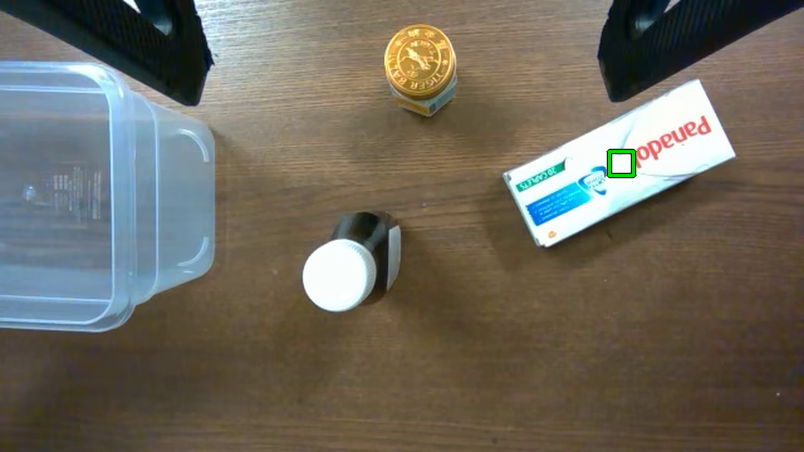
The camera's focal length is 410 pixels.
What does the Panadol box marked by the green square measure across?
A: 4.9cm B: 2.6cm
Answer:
A
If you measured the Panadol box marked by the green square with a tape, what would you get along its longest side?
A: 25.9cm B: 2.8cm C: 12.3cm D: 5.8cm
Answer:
C
